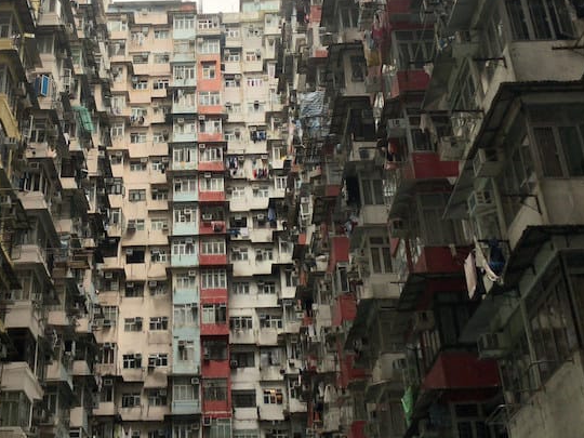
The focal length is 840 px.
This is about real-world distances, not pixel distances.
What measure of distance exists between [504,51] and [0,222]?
17686mm

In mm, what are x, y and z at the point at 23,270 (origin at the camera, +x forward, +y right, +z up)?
(31777, -10396, -2032)

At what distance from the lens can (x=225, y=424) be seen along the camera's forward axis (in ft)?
170

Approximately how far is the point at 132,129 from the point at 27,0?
33.3 metres

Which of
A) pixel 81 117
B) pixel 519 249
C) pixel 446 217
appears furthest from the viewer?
pixel 81 117

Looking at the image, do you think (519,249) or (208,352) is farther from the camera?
(208,352)

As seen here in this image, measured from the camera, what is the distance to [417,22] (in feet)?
90.9

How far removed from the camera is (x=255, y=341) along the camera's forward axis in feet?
185

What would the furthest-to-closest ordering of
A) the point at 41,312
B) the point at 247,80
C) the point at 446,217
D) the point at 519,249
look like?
the point at 247,80 > the point at 41,312 > the point at 446,217 > the point at 519,249

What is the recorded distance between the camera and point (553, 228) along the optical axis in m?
16.0

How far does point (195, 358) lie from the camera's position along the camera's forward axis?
176ft

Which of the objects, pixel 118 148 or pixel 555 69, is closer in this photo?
pixel 555 69

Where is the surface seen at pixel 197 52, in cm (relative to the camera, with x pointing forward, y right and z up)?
(6700, -762, 1345)

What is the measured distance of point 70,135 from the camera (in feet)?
131

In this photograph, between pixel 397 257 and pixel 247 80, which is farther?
pixel 247 80

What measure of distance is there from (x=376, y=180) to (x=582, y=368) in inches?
680

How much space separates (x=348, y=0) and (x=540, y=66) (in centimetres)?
1857

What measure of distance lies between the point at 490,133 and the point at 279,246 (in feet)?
137

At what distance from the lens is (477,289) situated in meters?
19.5

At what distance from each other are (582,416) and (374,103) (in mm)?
16844

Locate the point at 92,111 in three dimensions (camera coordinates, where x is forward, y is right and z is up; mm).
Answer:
(47838, -11597, 6230)

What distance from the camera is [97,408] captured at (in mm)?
50475

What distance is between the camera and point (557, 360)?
16.3 metres
